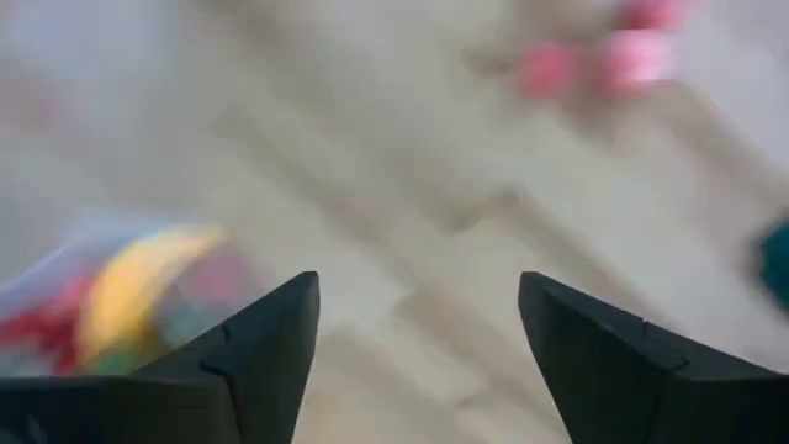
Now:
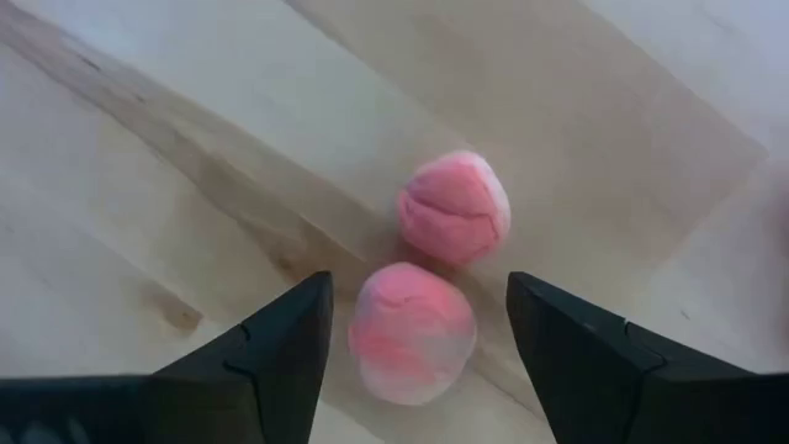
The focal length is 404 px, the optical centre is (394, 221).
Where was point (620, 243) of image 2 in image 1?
[736, 36]
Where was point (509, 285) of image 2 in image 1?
on the gripper
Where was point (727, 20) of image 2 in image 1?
out of view
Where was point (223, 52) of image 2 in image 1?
out of view
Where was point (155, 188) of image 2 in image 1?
out of view
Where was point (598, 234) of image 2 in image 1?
[725, 31]
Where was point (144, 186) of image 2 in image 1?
out of view
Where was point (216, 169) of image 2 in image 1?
out of view
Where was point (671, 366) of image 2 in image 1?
on the gripper
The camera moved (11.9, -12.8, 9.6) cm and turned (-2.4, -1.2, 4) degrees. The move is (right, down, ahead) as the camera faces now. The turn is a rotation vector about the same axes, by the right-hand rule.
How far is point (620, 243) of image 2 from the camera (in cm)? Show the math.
Same point in image 1: (736, 36)
Lens distortion: small
With the camera's turn undone = (736, 36) rotated by (2.4, 1.2, -4) degrees = (744, -13)
Disparity in y = -13 - 243 = -256 px
Pixels from centre = -13 - 221 = -234 px
Depth = (focal length * move down - pixels from centre * move ahead) / disparity = (404 * (-12.8) - (-234) * 9.6) / (-256) = (-5171.2 - (-2246.4)) / (-256) = -2924.8 / (-256) = 11.4 cm
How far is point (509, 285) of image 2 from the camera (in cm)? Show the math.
Same point in image 1: it moves with the camera, so can't triangulate
Depth ~ 10.8 cm
